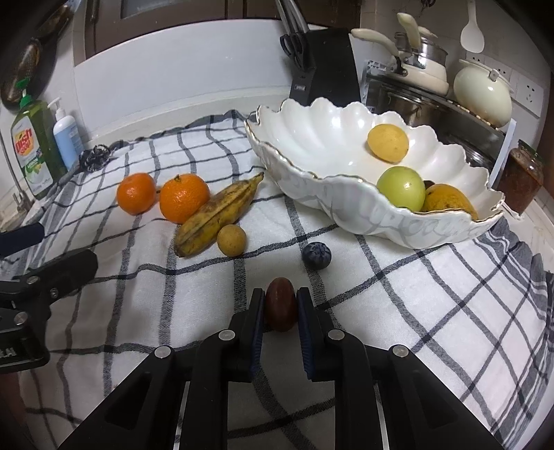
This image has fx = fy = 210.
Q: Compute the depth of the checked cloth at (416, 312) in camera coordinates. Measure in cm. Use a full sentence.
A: Looking through the camera, the checked cloth at (416, 312) is about 12.4 cm away.
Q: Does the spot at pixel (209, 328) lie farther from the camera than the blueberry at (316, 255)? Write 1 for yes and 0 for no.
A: 0
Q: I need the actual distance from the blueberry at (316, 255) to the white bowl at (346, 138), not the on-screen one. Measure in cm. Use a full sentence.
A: The actual distance between the blueberry at (316, 255) and the white bowl at (346, 138) is close to 22.9 cm.
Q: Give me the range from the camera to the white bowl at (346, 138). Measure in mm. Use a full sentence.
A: The white bowl at (346, 138) has a depth from the camera of 287 mm.
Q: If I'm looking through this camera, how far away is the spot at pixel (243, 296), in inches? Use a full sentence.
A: In camera coordinates, the spot at pixel (243, 296) has a depth of 5.3 in.
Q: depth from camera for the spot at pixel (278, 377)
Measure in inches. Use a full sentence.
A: The distance between the lens and the spot at pixel (278, 377) is 3.9 in.
